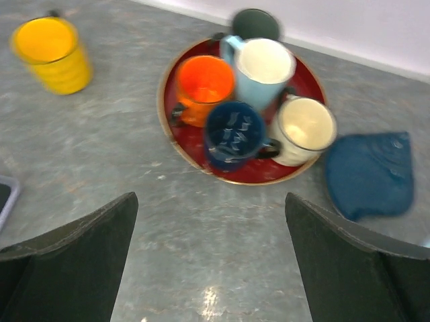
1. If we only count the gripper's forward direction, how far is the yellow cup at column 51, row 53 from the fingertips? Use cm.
About 34.1cm.
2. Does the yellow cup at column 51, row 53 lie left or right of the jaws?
Left.
